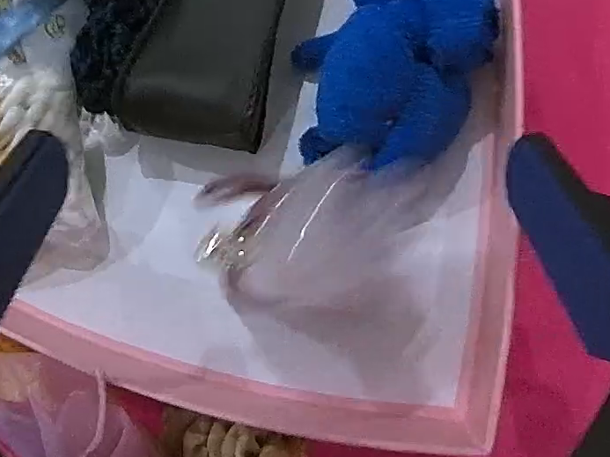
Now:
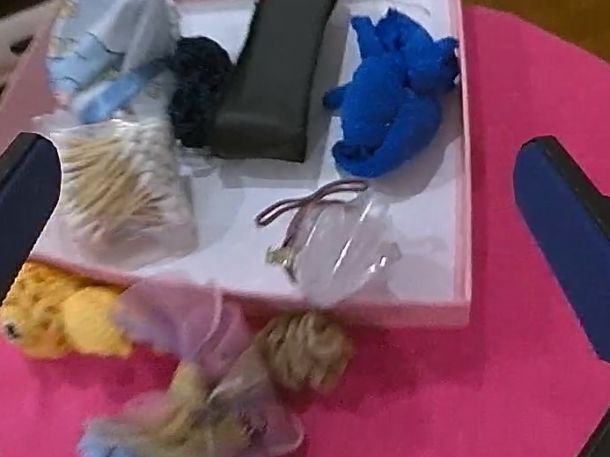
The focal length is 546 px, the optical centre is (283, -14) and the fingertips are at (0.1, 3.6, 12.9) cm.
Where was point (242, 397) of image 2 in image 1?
out of view
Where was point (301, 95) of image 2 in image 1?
[258, 52]
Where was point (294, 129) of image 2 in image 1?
[243, 109]
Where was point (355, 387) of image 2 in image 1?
out of view
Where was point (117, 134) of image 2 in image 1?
out of view
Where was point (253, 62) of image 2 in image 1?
out of view
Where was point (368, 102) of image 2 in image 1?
[362, 86]
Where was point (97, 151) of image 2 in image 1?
out of view
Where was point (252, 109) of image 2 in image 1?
[183, 71]
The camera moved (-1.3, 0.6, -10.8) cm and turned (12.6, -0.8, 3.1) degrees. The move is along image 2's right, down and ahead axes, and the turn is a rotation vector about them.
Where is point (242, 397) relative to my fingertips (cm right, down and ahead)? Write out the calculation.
Same point in image 1: out of view, so can't triangulate
Depth by eye ≈ 16.2 cm
Right of the camera ≈ -1.5 cm
Down from the camera ≈ 15.4 cm
From the fingertips = (right, down, depth) - fingertips = (-1.5, 15.4, 16.2) - (0.1, 3.6, 12.9) = (-1.6, 11.8, 3.3) cm
Between the fingers? no
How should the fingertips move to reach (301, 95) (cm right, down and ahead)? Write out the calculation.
Same point in image 1: (258, 52)
Lens distortion: small
Corrected for the turn = (258, 52) rotated by (-12.6, 0.8, -3.1) degrees = (272, 180)
Shift in y = 180 - 95 = 85 px
Pixels from centre = 180 - (-14) = 194 px
Depth = (focal length * move down - pixels from centre * move ahead) / shift = (546 * 0.6 - 194 * (-10.8)) / 85 = (327.6 - (-2095.2)) / 85 = 2422.8 / 85 = 28.5 cm
Right of the camera = (x - centre x) * depth / focal length = (301 - 283) * 28.5 / 546 = 0.9 cm
Down from the camera = (y - centre y) * depth / focal length = (95 - (-14)) * 28.5 / 546 = 5.7 cm
From the fingertips = (right, down, depth) - fingertips = (0.9, 5.7, 28.5) - (0.1, 3.6, 12.9) = (0.8, 2.1, 15.6) cm
Between the fingers? no
